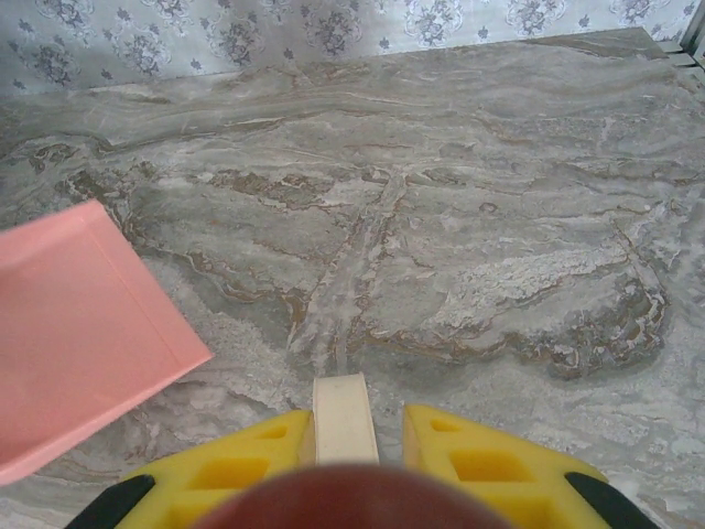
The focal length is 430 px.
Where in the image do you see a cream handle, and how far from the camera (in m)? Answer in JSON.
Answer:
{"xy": [344, 413], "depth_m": 0.104}

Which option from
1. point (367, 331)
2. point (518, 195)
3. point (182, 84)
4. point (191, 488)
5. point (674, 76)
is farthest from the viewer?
point (182, 84)

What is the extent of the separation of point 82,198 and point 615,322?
47.5cm

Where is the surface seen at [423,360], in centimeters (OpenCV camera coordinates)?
(4.6, 6.4, 28.5)

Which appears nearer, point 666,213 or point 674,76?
point 666,213

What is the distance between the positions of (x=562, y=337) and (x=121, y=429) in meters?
0.297

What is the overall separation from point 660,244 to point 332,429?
0.327 meters

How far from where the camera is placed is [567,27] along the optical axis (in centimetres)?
49.9

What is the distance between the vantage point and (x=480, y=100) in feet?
1.467

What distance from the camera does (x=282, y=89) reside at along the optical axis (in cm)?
49.7

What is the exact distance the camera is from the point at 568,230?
1.102ft

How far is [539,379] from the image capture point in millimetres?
270

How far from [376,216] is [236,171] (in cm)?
15.3

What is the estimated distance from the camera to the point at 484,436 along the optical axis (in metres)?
0.075

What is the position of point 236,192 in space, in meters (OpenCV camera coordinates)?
(-0.110, -0.068, 0.402)

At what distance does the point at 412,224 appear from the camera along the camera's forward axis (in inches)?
14.04

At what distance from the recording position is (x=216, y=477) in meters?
0.072

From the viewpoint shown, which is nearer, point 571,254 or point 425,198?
point 571,254
